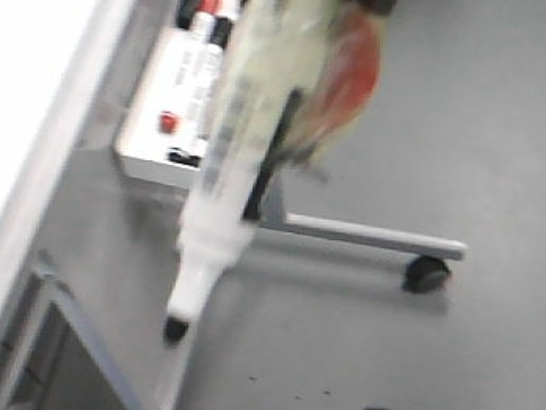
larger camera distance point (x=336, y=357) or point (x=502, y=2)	point (x=502, y=2)
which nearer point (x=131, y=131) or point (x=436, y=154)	point (x=131, y=131)
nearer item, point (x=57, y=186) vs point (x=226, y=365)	point (x=57, y=186)
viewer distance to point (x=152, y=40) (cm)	58.4
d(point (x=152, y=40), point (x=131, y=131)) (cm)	8.7
